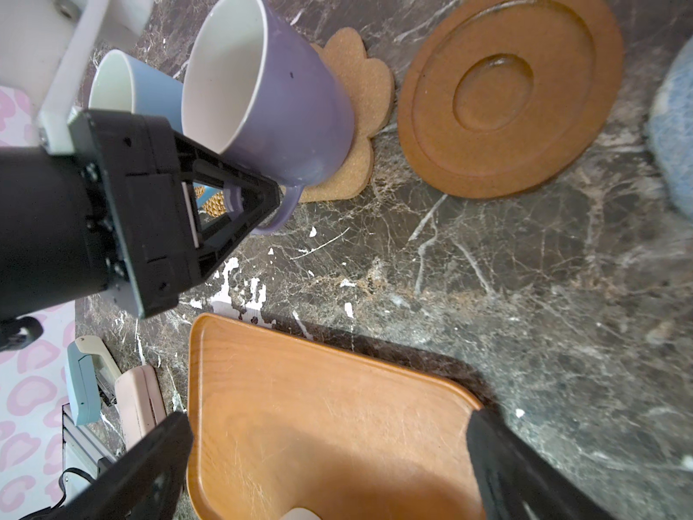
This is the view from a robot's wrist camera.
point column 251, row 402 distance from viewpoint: 11 in
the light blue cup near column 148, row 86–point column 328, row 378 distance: 10 in
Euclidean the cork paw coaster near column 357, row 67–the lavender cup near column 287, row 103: 4 in
